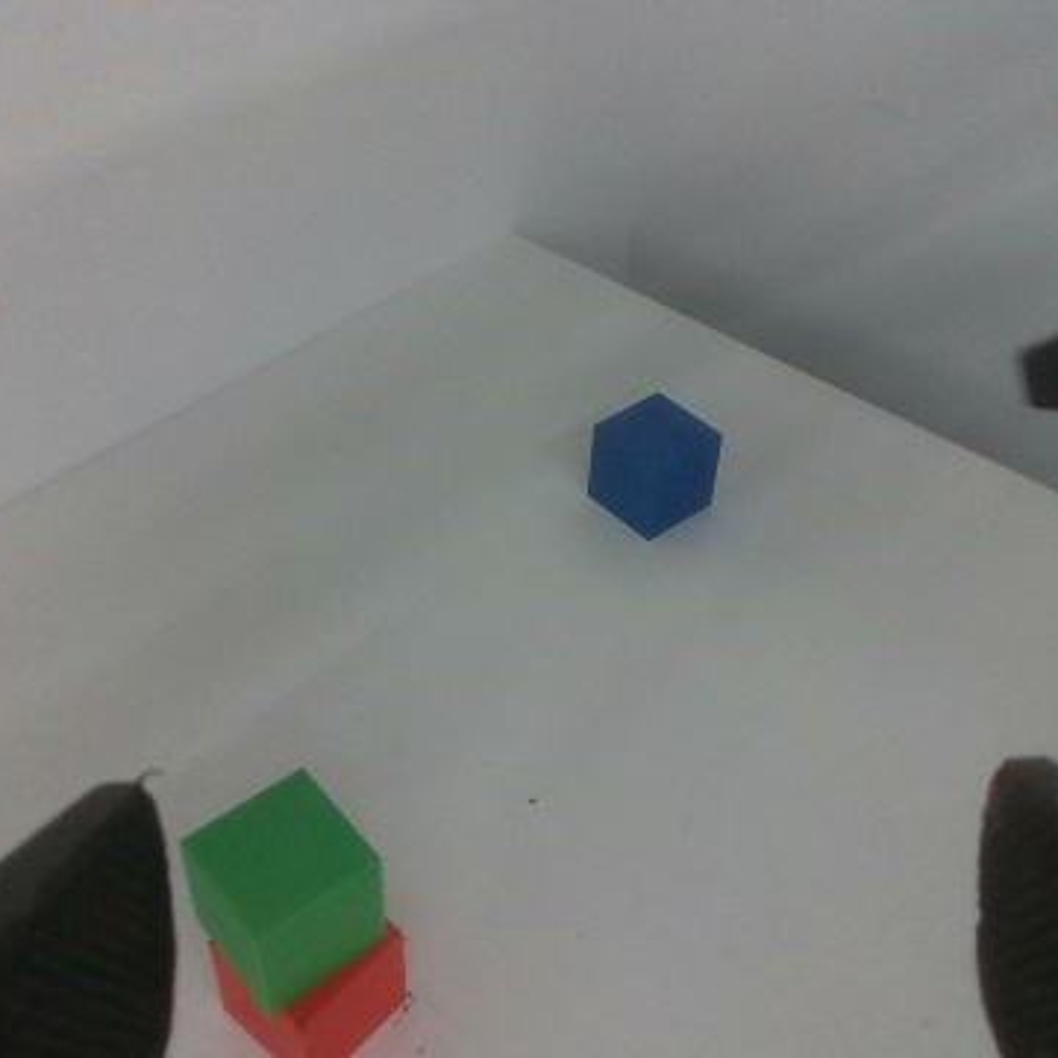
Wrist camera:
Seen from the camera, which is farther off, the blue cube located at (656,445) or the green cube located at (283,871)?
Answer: the blue cube
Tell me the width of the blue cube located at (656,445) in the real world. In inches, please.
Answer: 3.0 inches
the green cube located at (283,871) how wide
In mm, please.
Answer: 65 millimetres
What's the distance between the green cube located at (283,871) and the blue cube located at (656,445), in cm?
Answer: 33.0 centimetres
